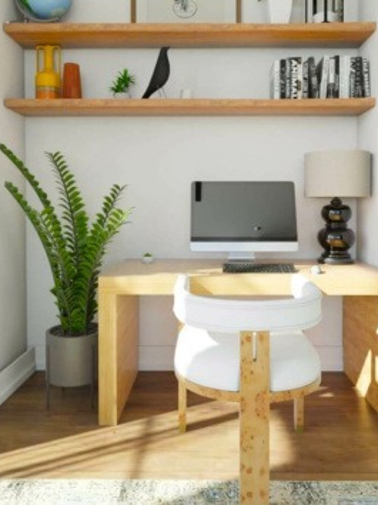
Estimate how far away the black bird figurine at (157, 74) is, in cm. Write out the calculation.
Edges: (167, 46), (147, 99)
Real span ~ 29.6 cm
Span in pixels = sqrt((167 - 147)**2 + (99 - 46)**2) = 57 px
Focal length ~ 610 px
Depth = focal length * real span / span in pixels = 610 * 29.6 / 57 = 316.8 cm
